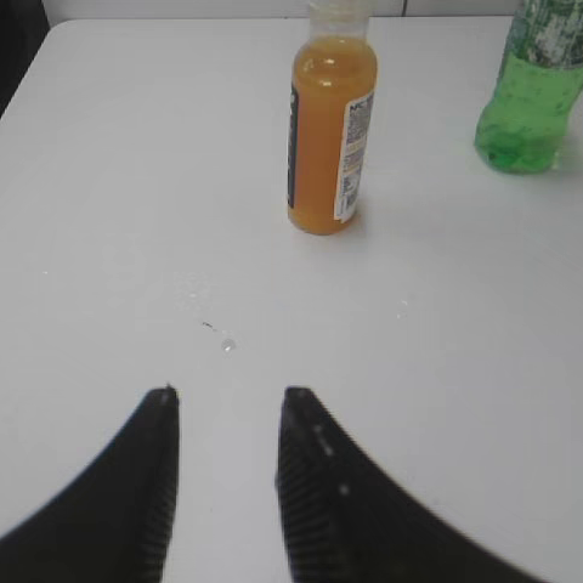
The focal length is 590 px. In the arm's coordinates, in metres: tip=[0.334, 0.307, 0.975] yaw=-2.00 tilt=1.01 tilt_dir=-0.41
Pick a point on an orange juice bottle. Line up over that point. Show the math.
Orange juice bottle: at (328, 135)
Going straight down, the gripper lands: below the image
Error right in the image ≈ 0.062 m
Error up in the image ≈ 0.248 m
Image right, in the arm's axes = (cos(yaw), sin(yaw)) = (cos(-2.00), sin(-2.00)) = (-0.416, -0.909)
Image up, in the arm's axes = (-sin(yaw), cos(yaw)) = (0.909, -0.416)
Move = error right × image right + error up × image up = 0.062 × (-0.416, -0.909) + 0.248 × (0.909, -0.416) = (0.200, -0.160) m
Target = tip + move = (0.334, 0.307) + (0.200, -0.160) = (0.534, 0.147) m
Length of the move = √(0.200² + (-0.160)²) = 0.256 m
Lined up before moving (within 0.02 m)? 0.256 ≥ 0.02, so no
